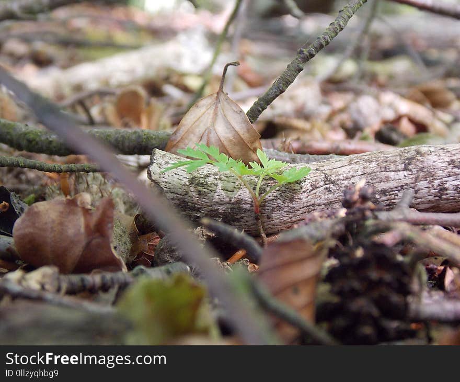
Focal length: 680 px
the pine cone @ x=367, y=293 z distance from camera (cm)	21.6
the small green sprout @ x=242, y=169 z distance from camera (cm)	27.9
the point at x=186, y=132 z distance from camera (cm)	32.8
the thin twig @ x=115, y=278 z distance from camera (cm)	23.5
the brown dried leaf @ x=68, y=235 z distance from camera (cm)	25.5
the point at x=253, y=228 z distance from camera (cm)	30.5
